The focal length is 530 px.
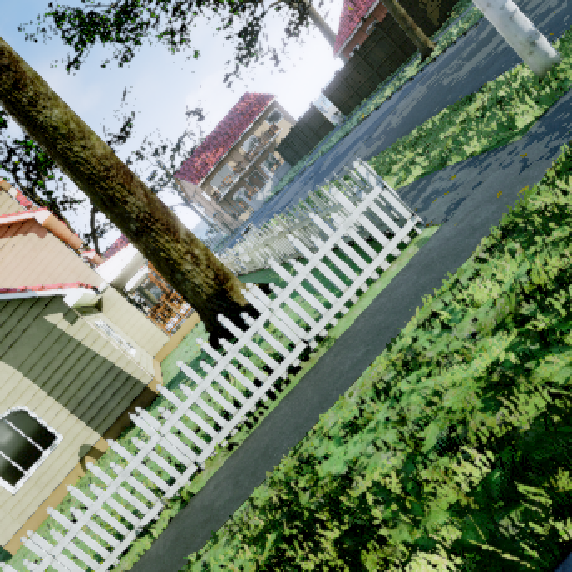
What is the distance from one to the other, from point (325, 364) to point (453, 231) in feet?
6.34

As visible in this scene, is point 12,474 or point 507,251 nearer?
point 507,251

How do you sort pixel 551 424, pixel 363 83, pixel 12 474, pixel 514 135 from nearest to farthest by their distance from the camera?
pixel 551 424, pixel 514 135, pixel 12 474, pixel 363 83

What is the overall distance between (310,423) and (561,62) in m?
5.81

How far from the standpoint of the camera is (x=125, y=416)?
13063 millimetres

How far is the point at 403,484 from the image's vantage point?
334cm

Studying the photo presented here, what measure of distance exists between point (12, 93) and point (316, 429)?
8.52 meters

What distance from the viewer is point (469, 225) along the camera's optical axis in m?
5.91

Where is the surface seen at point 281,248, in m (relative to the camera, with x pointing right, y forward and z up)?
(-0.19, 12.60, 0.77)

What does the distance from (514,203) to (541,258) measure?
1092 millimetres

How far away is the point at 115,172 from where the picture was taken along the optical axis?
10062 mm

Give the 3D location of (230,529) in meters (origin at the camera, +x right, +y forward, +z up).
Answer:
(-0.50, 4.46, -2.18)

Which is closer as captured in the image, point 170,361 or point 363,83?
point 170,361

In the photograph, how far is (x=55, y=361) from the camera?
12.7 m

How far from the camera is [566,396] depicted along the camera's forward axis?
9.91ft

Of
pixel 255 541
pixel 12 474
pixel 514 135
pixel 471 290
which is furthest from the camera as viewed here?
pixel 12 474

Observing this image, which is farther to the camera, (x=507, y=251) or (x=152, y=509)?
(x=152, y=509)

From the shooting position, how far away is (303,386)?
5.87 m

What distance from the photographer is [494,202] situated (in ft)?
19.3

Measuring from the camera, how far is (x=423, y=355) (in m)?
4.45

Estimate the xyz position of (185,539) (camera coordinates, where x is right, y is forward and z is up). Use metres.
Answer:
(-1.01, 4.97, -2.56)

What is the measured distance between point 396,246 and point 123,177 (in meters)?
5.57

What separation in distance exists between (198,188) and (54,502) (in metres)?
54.3
